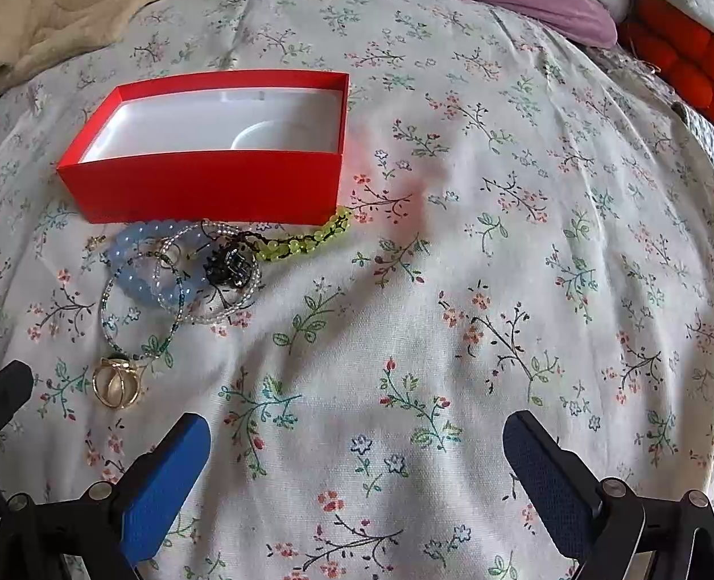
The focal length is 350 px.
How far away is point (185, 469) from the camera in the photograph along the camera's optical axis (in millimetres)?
81

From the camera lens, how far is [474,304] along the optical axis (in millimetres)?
189

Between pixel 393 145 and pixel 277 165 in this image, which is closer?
pixel 277 165

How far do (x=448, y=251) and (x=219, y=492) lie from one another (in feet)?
0.578

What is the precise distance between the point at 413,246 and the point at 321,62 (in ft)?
0.766

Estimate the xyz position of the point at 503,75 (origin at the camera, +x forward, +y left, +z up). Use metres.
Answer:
(0.315, -0.161, 0.243)

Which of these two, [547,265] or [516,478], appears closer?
[516,478]

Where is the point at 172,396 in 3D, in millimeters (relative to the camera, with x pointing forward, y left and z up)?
(155, 94, -52)

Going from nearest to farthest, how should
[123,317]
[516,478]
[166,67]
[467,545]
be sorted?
[467,545]
[516,478]
[123,317]
[166,67]

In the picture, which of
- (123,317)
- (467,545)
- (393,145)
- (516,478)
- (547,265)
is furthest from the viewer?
(393,145)

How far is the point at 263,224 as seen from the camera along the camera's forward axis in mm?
207

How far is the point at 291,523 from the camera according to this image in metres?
0.129

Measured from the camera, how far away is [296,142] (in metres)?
0.197

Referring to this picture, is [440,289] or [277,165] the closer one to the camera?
[277,165]

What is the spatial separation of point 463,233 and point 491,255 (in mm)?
22

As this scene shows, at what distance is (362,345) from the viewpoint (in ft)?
0.571

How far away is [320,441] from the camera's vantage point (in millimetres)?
151

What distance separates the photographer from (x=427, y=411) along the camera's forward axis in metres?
0.163

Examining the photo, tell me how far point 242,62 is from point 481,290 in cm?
30.8

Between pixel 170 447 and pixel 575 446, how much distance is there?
194 mm

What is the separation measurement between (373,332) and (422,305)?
0.101 feet

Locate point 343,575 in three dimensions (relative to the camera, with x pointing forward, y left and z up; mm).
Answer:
(121, 6, -129)

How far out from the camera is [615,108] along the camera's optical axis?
1.015ft
